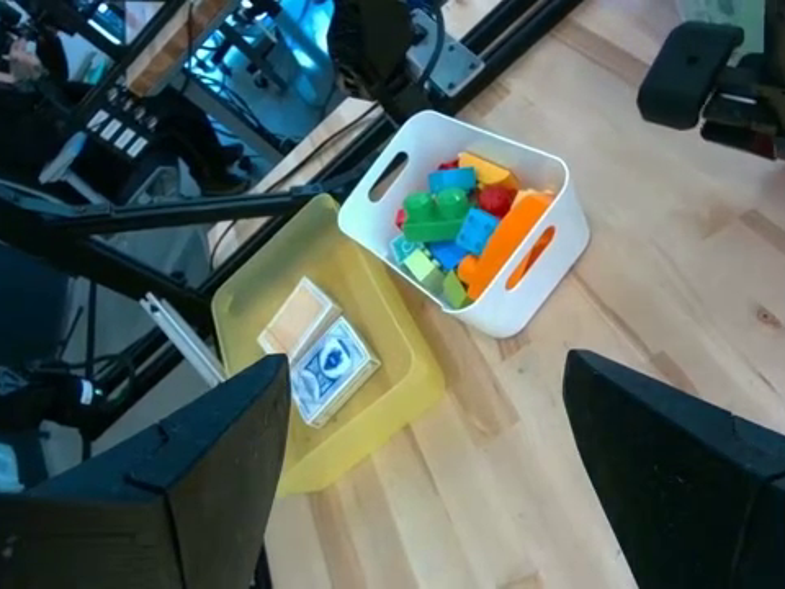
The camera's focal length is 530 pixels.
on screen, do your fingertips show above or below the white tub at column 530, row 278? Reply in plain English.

The fingertips appear below the white tub at column 530, row 278 in the camera image.

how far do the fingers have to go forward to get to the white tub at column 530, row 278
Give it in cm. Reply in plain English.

Ignoring sideways offset, the white tub at column 530, row 278 is ahead of the fingertips along the tool axis by 28.3 cm.

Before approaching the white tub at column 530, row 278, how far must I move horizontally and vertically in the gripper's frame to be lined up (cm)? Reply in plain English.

In the gripper frame, pointing the fingers straight at the white tub at column 530, row 278 calls for a shift of 9.6 cm right and 7.7 cm down.

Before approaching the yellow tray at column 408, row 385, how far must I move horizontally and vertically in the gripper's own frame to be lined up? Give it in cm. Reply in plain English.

To line the gripper up with the yellow tray at column 408, row 385 in its own frame, it should move 0.4 cm right and 15.6 cm down.

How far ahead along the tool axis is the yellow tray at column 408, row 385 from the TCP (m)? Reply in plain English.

The fingertips would draw even with the yellow tray at column 408, row 385 after a forward move of 0.263 m.

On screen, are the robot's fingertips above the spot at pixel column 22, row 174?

No.

